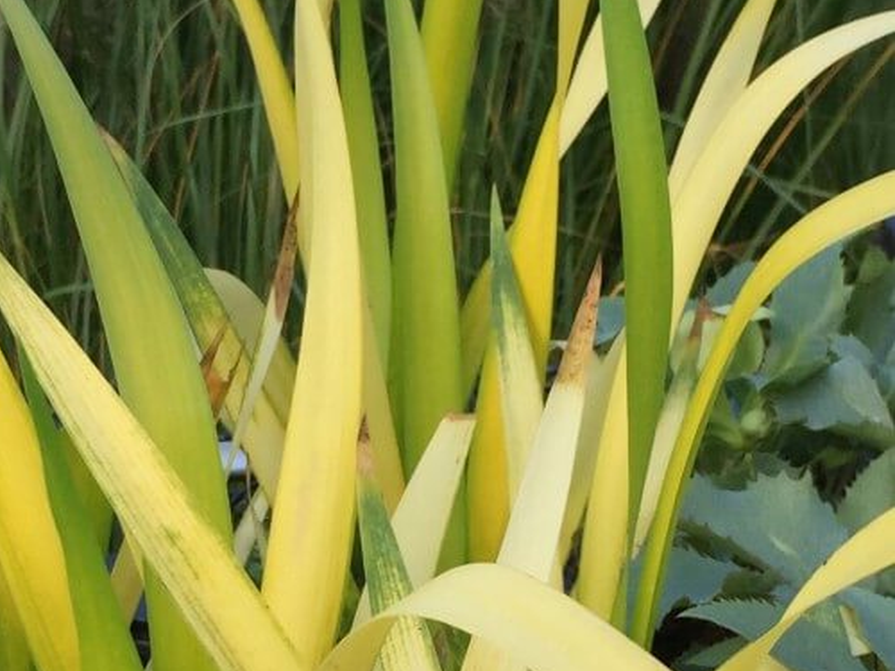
distance camera the spot at <457, 8>
Round it. Tell me briefly. Answer: Depth: 67 centimetres.
Please tell me the depth of the serrated green leaf @ <768, 521> as seen from the camera. Round it. Tell me briefly. Answer: Around 65 centimetres.
Checking: how far is the spot at <323, 584> from my camera right now? Round it. Answer in a sentence. Answer: I'd say 54 centimetres.
